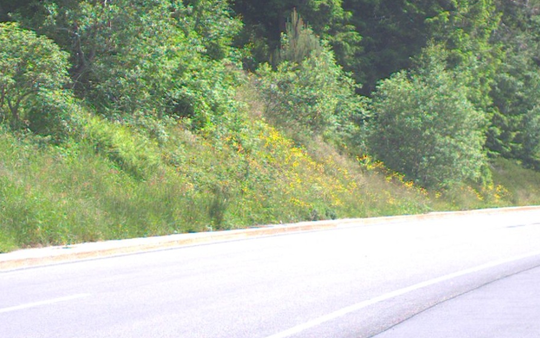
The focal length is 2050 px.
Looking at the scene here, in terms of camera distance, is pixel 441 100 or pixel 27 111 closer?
pixel 27 111

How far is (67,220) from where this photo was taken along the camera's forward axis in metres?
38.2

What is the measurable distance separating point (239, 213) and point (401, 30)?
101 ft

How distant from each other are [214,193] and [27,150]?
7.11 metres

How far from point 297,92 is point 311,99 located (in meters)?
1.29

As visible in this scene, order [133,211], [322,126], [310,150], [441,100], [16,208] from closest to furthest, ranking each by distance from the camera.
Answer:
[16,208] → [133,211] → [310,150] → [322,126] → [441,100]

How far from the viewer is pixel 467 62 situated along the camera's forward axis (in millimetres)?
74857

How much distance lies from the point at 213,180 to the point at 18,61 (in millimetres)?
8483

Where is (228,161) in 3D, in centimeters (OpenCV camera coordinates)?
(-104, -18, 5139)

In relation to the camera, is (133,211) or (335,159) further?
(335,159)

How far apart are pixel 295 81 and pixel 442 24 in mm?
14050

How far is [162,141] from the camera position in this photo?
46.9 meters

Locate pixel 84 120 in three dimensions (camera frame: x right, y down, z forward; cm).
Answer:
(-394, -102, 4346)

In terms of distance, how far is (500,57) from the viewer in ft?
255

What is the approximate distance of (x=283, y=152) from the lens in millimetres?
57303

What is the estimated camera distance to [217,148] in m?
51.9

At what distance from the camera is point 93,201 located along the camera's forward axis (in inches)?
1574

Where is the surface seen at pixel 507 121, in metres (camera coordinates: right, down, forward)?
(9.02, -1.80, 78.22)

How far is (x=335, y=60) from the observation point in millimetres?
62528

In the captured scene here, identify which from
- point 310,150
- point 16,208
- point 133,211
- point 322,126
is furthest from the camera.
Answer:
point 322,126

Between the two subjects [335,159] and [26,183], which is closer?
[26,183]

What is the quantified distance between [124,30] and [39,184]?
9171 millimetres

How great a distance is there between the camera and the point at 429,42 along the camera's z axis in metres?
75.6
